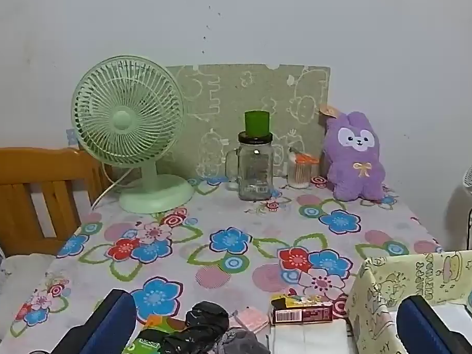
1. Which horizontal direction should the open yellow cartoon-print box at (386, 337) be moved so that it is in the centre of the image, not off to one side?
left
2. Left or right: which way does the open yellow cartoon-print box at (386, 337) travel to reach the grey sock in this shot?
left
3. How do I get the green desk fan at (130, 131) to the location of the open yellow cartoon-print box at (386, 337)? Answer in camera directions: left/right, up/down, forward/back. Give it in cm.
right 34.2 cm, down 24.5 cm, back 25.9 cm
